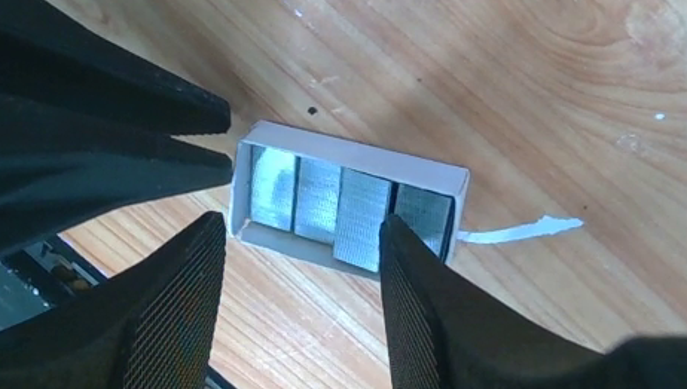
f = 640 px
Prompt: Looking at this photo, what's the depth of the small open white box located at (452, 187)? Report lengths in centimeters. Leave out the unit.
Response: 14.8

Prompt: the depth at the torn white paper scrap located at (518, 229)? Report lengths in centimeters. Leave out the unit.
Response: 15.6

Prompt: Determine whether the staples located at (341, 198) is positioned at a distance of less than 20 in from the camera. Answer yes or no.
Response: Yes.

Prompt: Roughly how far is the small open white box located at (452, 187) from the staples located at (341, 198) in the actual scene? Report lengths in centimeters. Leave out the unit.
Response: 2.7

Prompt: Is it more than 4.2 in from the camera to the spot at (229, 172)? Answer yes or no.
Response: Yes.

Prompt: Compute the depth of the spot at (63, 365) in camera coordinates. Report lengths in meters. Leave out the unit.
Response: 0.062

